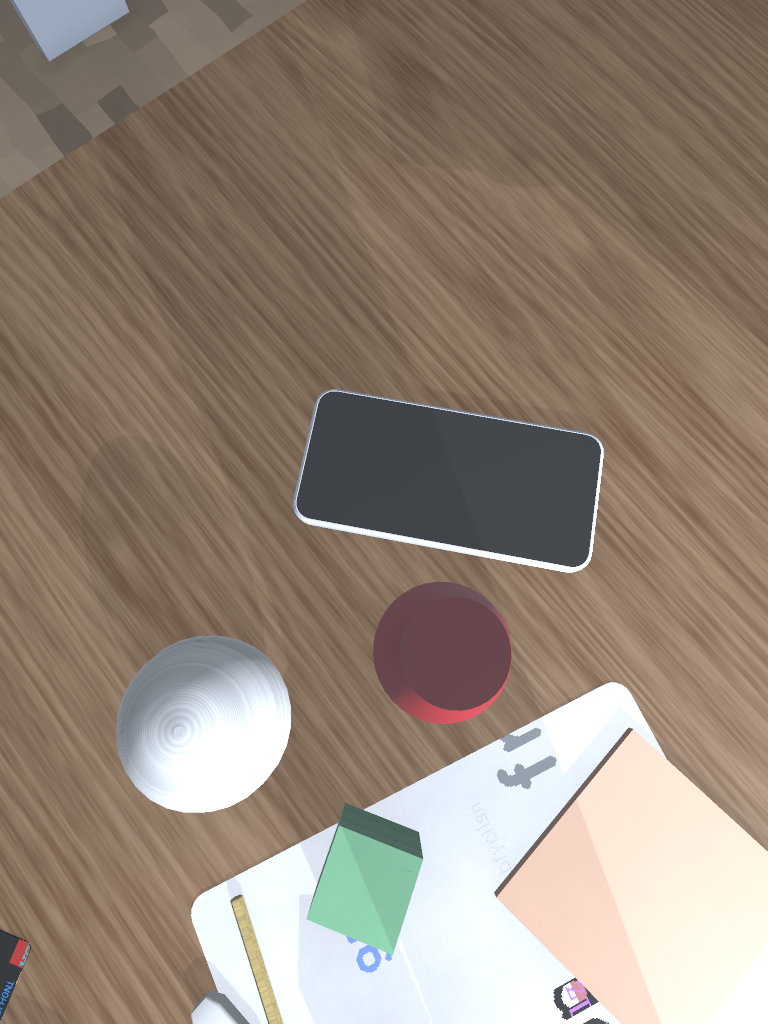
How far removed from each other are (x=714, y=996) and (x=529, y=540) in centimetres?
20.9

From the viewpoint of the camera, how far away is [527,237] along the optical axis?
0.34 m

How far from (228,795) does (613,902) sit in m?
0.18

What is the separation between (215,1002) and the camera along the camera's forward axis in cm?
25.8

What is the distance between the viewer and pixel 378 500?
30.4 cm

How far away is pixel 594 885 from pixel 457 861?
0.198 ft

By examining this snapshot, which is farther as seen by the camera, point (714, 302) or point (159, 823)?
point (714, 302)

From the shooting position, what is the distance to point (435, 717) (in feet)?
0.64

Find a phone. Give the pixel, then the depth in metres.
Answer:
[451,480], 0.306 metres

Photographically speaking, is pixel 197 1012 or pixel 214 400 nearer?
pixel 197 1012

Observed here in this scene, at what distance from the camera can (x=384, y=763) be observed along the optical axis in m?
0.29

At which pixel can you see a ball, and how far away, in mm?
(203, 724), 224 mm

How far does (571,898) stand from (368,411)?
245 millimetres

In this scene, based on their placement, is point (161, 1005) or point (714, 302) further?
point (714, 302)

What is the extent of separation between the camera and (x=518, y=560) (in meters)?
0.30

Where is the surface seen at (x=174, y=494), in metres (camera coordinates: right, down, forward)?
(-0.109, -0.009, 0.315)

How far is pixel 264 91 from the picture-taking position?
36.8cm

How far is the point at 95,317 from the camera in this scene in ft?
1.10

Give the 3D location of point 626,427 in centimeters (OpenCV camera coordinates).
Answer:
(12.8, -4.5, 32.0)
